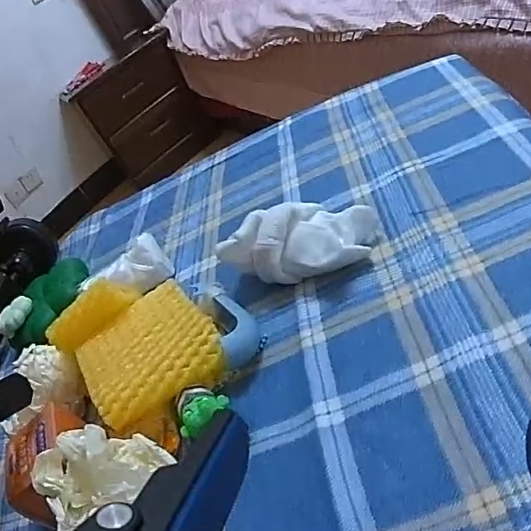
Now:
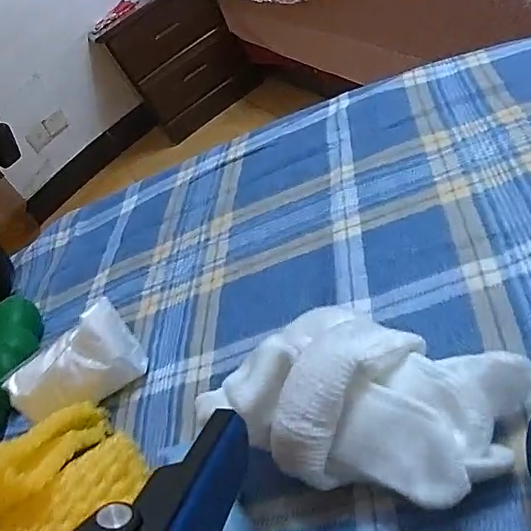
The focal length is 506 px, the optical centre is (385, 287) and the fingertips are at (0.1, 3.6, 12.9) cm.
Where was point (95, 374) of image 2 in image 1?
[144, 273]
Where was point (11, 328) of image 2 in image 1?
[69, 273]
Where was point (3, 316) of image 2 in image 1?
[61, 268]
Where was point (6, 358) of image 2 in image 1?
[70, 287]
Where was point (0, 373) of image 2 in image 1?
[66, 297]
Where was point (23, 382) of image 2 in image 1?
[94, 284]
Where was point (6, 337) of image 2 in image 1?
[68, 277]
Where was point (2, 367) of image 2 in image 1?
[68, 293]
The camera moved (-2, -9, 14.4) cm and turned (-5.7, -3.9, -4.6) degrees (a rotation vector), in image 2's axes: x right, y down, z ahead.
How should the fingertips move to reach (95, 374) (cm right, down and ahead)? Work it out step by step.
Same point in image 1: (144, 273)
Lens distortion: too large to triangulate
Estimated depth ~ 18.3 cm
Right of the camera ~ -12.0 cm
Down from the camera ~ 3.6 cm
Offset = (right, down, depth) - fingertips = (-12.0, 3.6, 18.3) - (0.1, 3.6, 12.9) = (-12.1, 0.0, 5.4) cm
Between the fingers? no
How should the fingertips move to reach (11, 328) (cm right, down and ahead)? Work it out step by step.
Same point in image 1: (69, 273)
Lens distortion: too large to triangulate
Estimated depth ~ 22.6 cm
Right of the camera ~ -20.9 cm
Down from the camera ~ 2.3 cm
Offset = (right, down, depth) - fingertips = (-20.9, 2.3, 22.6) - (0.1, 3.6, 12.9) = (-21.0, -1.3, 9.7) cm
Between the fingers? no
